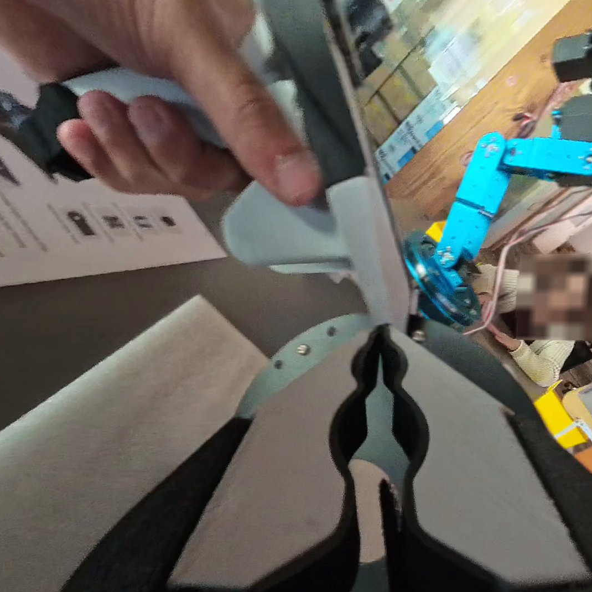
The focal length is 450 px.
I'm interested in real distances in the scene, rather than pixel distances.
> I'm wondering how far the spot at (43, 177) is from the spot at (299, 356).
19.3 centimeters
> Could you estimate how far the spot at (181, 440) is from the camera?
23.1 centimeters
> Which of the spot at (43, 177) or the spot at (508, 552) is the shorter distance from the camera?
The spot at (508, 552)
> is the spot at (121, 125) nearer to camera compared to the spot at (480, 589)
No
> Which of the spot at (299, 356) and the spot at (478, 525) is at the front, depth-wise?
The spot at (478, 525)
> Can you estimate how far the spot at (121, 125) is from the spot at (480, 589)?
18.8 centimeters
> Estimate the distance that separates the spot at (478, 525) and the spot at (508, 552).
0.6 centimeters
